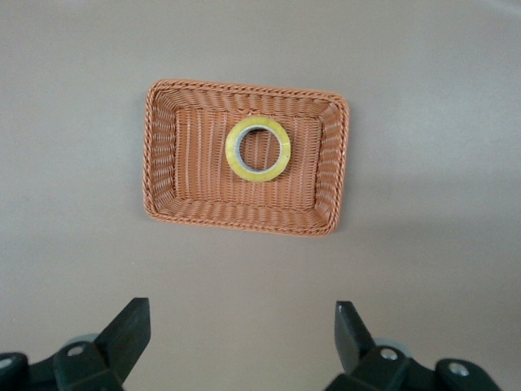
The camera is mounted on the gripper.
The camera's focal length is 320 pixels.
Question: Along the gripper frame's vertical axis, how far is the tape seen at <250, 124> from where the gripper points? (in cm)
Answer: up 16 cm

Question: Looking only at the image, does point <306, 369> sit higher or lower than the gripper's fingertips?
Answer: lower

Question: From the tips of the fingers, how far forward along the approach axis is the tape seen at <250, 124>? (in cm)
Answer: 40 cm

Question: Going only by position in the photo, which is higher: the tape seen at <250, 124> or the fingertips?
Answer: the tape seen at <250, 124>

